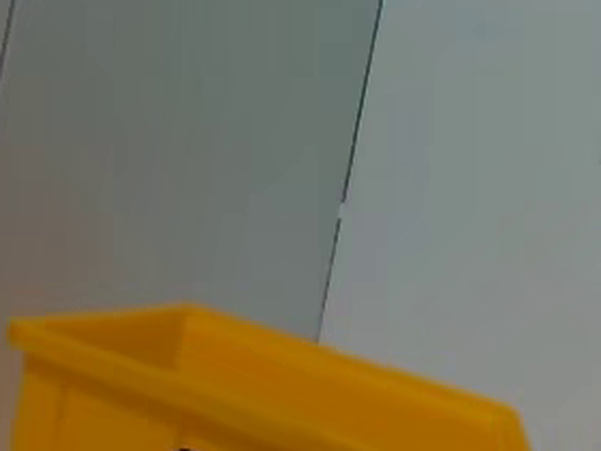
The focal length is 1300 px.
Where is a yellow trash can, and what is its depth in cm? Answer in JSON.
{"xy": [125, 390], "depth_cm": 53.3}
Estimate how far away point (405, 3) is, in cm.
95.0
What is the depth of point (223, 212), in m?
0.807
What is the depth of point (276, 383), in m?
0.632
